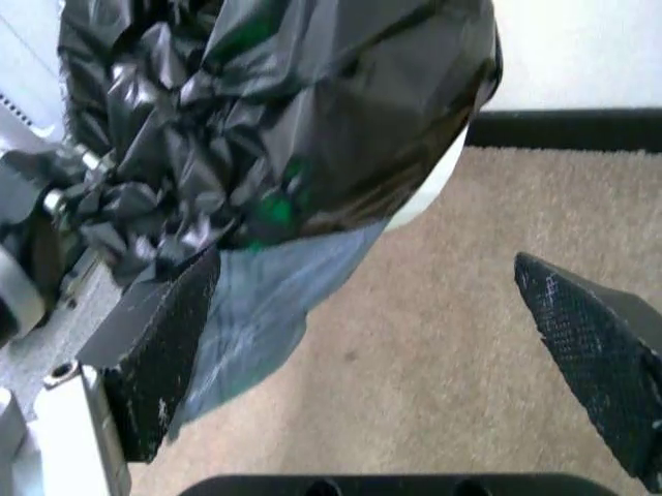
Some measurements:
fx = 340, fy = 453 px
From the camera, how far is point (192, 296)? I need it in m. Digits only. 0.100
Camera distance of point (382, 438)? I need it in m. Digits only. 0.423
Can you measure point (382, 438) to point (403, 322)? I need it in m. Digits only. 0.120
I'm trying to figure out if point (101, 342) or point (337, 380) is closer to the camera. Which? point (101, 342)
